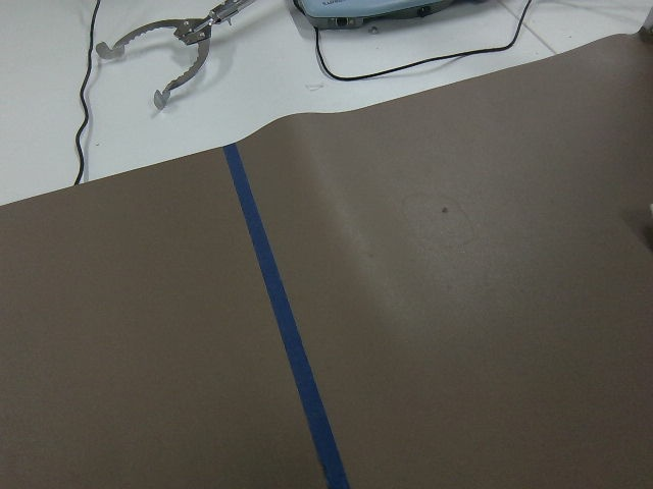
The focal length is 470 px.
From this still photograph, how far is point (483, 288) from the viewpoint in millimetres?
280

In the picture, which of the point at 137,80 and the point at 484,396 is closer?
the point at 484,396

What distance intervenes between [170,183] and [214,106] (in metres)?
0.240

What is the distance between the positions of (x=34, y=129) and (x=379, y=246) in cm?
46.1

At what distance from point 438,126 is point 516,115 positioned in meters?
0.061

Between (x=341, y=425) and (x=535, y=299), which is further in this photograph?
(x=535, y=299)

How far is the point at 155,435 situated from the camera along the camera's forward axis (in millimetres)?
243

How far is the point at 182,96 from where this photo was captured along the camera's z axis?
1.848 ft

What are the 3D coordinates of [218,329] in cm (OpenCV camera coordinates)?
(-6.3, 4.8, 27.5)

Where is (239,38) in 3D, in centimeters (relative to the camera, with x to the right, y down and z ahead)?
(-11.5, -27.6, 62.4)

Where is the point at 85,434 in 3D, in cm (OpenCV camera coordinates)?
(-12.6, 9.7, 24.6)

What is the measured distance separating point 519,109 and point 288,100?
0.899ft

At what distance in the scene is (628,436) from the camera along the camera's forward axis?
0.230 metres

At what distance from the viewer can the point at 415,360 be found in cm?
25.8

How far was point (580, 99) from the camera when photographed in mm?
368

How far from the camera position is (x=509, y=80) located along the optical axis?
1.261 ft

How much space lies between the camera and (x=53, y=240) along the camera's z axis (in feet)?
1.042

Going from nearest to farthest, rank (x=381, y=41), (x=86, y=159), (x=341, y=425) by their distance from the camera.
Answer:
(x=341, y=425) < (x=86, y=159) < (x=381, y=41)

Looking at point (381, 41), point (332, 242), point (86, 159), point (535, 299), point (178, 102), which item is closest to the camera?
point (535, 299)

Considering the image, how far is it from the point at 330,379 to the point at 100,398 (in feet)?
0.408

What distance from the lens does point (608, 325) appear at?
10.35 inches

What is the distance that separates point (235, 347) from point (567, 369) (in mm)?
180

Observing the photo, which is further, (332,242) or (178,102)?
(178,102)
